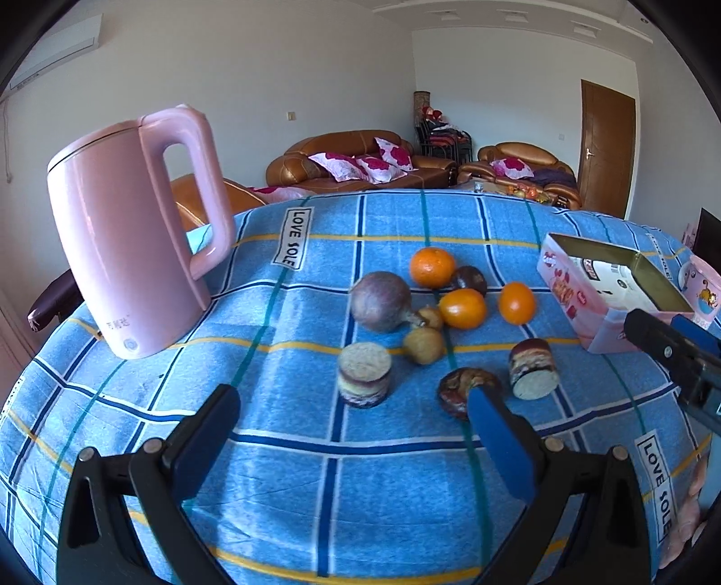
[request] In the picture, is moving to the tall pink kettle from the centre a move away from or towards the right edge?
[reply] away from
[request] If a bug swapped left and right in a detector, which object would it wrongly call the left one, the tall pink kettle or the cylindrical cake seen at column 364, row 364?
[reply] the cylindrical cake
